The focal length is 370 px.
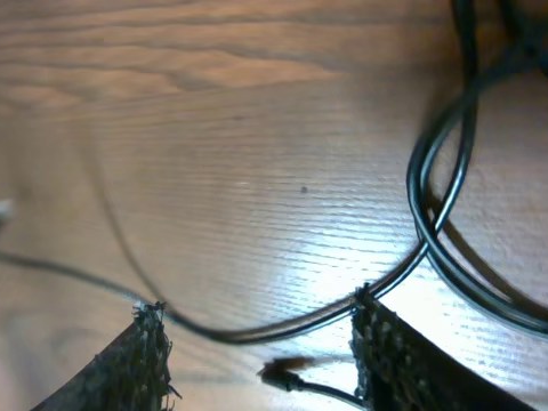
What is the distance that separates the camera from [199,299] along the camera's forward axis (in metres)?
0.24

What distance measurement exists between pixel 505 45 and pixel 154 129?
0.597 ft

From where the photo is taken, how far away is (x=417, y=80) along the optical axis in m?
0.16

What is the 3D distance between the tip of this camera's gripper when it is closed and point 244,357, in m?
0.15

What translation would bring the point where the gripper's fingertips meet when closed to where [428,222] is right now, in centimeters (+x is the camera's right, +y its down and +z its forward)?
(7.4, -2.7, 7.1)

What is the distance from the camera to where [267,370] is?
8.75 inches

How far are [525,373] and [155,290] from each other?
208 millimetres

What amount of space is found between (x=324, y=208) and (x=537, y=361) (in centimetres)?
10.8

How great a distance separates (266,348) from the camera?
0.720ft

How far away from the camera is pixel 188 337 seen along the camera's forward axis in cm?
24.6

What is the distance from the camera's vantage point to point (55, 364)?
0.33 meters

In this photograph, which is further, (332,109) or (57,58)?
(57,58)

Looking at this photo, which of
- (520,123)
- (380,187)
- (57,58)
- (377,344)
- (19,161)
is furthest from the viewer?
(19,161)

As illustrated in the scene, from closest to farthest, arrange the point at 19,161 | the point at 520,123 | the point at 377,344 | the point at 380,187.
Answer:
the point at 377,344, the point at 520,123, the point at 380,187, the point at 19,161

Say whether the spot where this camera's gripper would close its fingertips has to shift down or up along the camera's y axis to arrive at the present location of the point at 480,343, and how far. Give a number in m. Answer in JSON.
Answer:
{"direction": "down", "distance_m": 0.026}

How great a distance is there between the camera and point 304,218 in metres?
0.19

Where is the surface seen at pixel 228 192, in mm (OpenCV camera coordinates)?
(-26, -8, 212)

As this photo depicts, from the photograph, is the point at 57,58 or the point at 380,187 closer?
the point at 380,187

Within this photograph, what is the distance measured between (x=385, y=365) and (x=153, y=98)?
202mm

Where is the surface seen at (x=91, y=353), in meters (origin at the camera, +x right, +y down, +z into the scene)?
(-0.154, 0.125, 0.302)

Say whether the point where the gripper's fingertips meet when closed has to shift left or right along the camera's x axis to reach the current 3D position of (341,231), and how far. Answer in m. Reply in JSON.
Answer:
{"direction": "right", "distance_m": 0.040}

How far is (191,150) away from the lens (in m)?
0.22

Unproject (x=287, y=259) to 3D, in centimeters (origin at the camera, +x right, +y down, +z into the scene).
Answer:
(0.7, 2.9, 20.3)

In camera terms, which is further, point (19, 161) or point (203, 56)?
point (19, 161)

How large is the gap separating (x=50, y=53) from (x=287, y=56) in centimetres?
18.9

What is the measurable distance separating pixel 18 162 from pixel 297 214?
25.7 centimetres

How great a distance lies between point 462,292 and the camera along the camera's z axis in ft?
0.55
